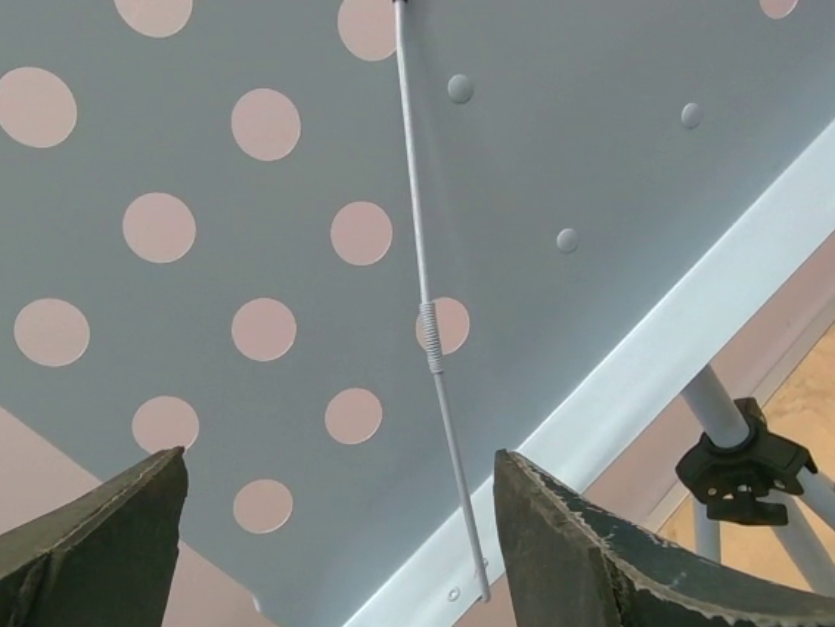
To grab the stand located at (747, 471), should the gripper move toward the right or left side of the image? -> right
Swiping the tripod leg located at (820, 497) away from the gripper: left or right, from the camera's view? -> right
